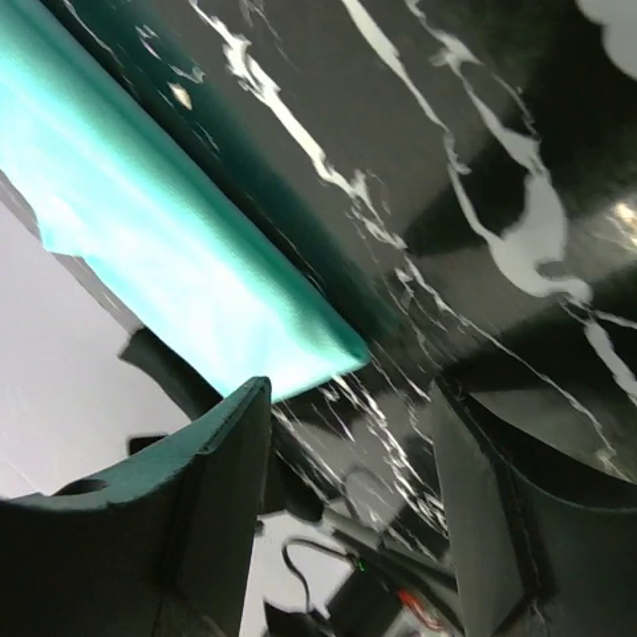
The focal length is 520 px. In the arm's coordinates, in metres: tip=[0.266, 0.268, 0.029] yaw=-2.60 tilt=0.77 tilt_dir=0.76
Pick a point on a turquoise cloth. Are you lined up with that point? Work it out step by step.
Turquoise cloth: at (159, 209)
Where the gripper would land if lowered vertically: (392, 349)
Gap right in the image ~ -0.081 m
Gap up in the image ~ 0.019 m
Image right, in the arm's axes = (cos(yaw), sin(yaw)) = (cos(-2.60), sin(-2.60)) = (-0.857, -0.516)
Image up, in the arm's axes = (-sin(yaw), cos(yaw)) = (0.516, -0.857)
Move = gap right * image right + gap up * image up = -0.081 * (-0.857, -0.516) + 0.019 * (0.516, -0.857) = (0.079, 0.026) m
New position = tip + move = (0.266, 0.268) + (0.079, 0.026) = (0.345, 0.294) m
Length of the move = sqrt(0.079**2 + 0.026**2) = 0.083 m
Lined up (within 0.02 m)? 0.083 >= 0.02, so no
